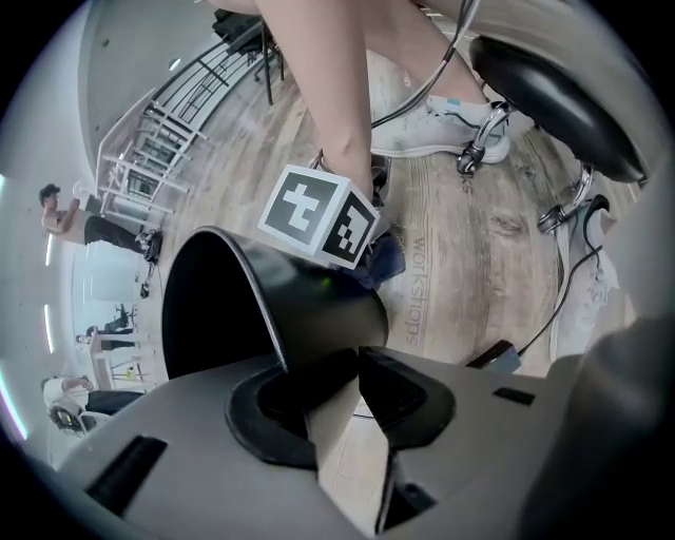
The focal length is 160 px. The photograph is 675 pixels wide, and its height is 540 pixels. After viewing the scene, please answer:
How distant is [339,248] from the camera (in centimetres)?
12.8

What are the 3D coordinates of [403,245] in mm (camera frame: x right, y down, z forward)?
(120, -44, 282)

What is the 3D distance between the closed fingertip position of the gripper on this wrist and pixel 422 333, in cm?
20.3

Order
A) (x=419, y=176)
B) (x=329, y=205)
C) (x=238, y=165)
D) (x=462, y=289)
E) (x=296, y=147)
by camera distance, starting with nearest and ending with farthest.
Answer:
(x=329, y=205) < (x=462, y=289) < (x=419, y=176) < (x=296, y=147) < (x=238, y=165)

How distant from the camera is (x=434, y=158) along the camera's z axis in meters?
0.274

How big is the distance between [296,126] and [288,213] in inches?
24.74

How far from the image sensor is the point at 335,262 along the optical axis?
134mm

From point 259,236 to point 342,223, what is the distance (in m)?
0.401

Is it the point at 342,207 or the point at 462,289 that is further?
the point at 462,289

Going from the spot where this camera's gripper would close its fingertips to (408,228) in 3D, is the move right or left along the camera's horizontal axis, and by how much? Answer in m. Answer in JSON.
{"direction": "right", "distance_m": 0.124}

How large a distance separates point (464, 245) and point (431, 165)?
0.185 metres

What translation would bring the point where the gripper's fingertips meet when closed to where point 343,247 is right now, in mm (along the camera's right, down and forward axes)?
(-4, -71, 21)

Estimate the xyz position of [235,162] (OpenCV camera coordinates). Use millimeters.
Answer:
(-505, -519, 614)

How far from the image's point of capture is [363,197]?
120 mm

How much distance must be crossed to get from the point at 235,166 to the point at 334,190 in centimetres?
82.4

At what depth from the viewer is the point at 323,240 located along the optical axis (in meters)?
0.112

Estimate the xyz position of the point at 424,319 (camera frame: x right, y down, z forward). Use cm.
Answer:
(14.8, 8.7, 25.0)

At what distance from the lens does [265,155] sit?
51.2 cm

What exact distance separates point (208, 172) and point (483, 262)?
1390 mm

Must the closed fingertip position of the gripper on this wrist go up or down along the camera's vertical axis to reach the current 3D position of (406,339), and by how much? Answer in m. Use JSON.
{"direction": "down", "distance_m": 0.071}

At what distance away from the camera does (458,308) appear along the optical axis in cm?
23.0

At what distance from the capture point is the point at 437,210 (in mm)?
264

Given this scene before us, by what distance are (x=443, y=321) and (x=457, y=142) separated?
0.349 meters

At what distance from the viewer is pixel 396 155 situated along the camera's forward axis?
303mm

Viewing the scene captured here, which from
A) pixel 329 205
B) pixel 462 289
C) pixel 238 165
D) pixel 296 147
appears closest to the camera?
pixel 329 205

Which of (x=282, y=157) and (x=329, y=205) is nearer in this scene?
(x=329, y=205)

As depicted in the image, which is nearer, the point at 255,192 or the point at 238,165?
the point at 255,192
